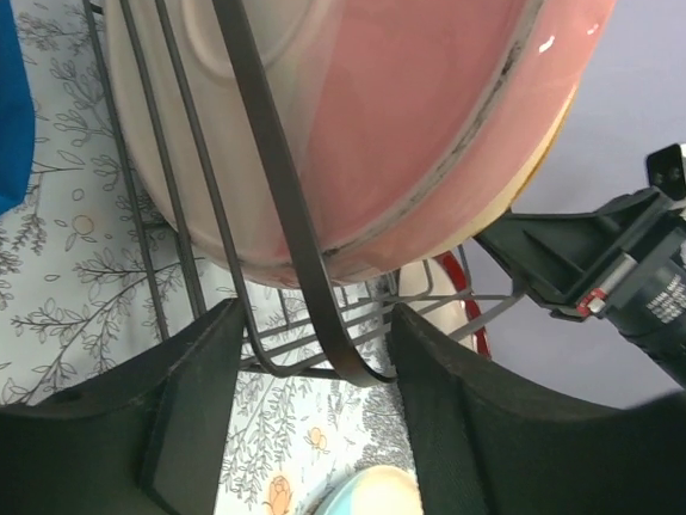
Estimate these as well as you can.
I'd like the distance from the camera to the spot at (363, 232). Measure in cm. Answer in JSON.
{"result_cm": 12.7}
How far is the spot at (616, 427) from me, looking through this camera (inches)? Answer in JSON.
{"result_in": 1.5}
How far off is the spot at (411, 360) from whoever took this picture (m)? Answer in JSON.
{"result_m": 0.102}
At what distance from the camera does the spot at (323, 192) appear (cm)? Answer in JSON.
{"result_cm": 13.1}
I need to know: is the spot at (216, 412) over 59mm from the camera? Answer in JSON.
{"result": true}
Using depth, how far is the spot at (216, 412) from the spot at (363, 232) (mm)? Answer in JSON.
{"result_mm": 58}
